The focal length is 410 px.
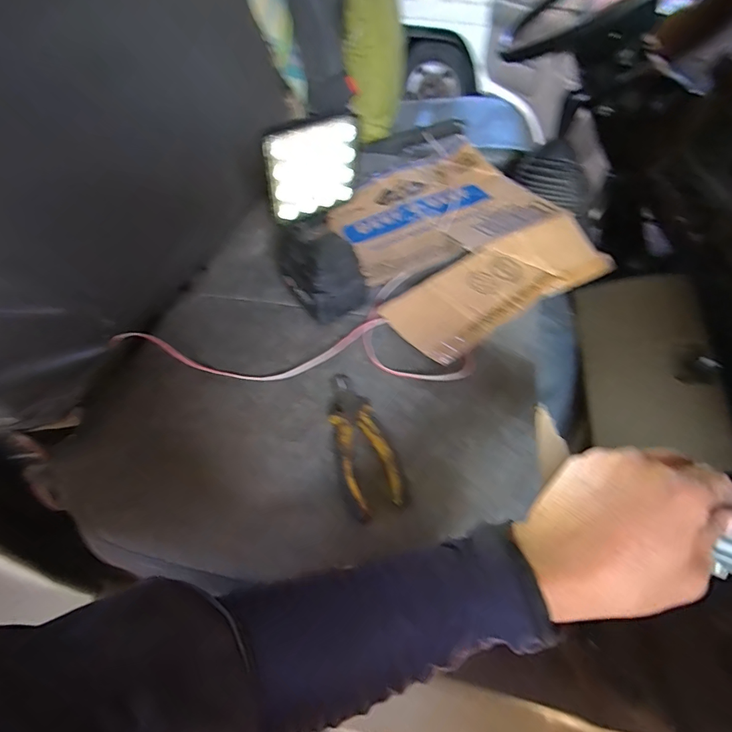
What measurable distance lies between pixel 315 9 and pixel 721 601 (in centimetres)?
133.5

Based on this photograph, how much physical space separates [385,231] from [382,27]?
0.523 meters

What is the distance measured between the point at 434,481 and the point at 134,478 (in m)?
0.283

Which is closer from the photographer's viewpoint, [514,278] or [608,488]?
[608,488]

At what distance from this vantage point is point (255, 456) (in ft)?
1.311

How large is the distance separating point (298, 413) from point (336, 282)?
0.549ft

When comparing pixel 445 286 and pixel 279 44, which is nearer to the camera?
pixel 445 286

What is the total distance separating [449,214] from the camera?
2.265 feet

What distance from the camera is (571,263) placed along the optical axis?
62.4 cm

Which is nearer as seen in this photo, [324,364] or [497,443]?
[497,443]

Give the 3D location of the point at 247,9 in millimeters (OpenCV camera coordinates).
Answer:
(-200, -602, 698)

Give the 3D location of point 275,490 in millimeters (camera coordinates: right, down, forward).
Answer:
(-83, 113, 377)

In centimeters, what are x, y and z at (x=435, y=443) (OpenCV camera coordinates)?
(7.0, 7.8, 41.5)

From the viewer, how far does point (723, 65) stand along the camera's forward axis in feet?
2.500

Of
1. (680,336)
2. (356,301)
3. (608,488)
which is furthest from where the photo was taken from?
(680,336)

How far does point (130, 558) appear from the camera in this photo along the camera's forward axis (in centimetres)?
33.4

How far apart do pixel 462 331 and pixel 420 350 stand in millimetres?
66

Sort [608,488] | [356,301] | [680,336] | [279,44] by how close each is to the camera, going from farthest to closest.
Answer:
[279,44]
[680,336]
[356,301]
[608,488]

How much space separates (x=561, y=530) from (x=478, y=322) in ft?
1.108

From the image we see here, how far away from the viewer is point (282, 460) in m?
0.396

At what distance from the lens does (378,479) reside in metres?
0.397

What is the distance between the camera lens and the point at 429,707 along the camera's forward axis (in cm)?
64.1

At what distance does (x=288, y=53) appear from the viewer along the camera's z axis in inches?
32.84
